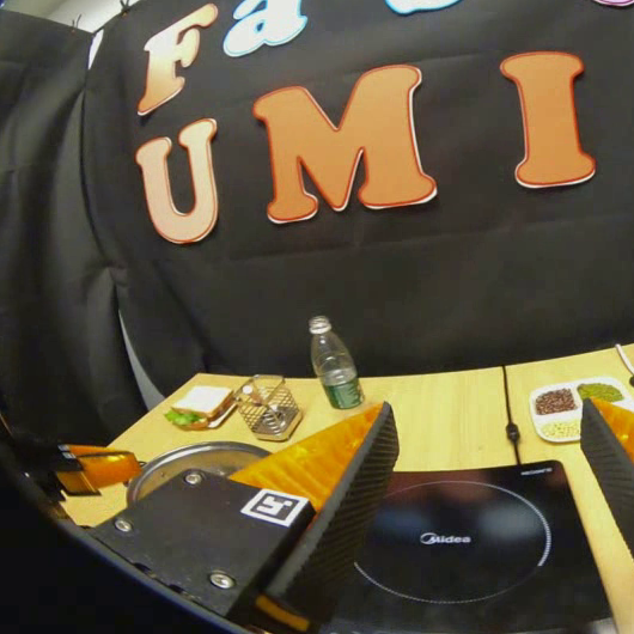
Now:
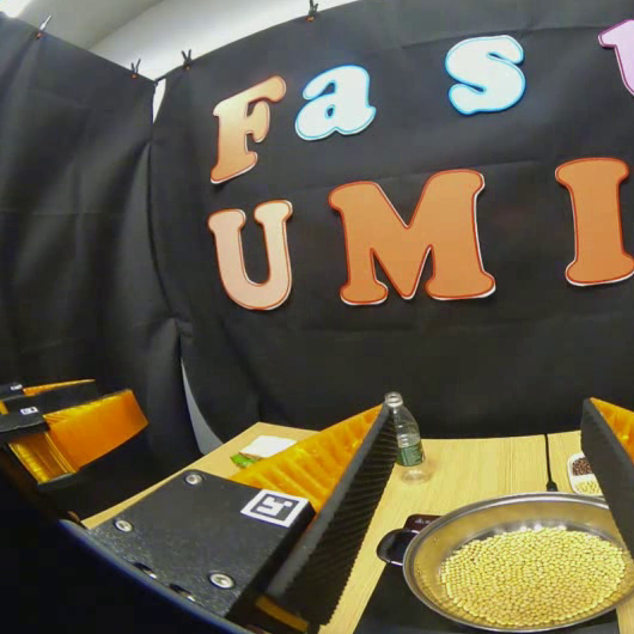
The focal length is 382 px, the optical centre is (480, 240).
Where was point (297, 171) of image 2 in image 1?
[223, 89]
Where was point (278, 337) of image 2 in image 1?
[211, 274]
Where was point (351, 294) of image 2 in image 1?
[278, 211]
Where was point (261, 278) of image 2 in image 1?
[187, 206]
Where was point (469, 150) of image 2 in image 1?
[405, 47]
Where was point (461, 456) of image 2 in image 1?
[409, 394]
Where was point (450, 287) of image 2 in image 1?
[386, 194]
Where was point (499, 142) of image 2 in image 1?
[438, 38]
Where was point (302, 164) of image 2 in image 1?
[228, 81]
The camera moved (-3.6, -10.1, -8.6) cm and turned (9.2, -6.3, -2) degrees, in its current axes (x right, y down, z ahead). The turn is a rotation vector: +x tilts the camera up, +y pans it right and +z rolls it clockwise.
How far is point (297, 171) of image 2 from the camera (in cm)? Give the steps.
In image 1: (223, 89)
Lens distortion: too large to triangulate
Estimated depth ≈ 85.4 cm
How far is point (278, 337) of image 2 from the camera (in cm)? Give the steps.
In image 1: (211, 274)
Lens distortion: too large to triangulate
Estimated depth ≈ 86.0 cm
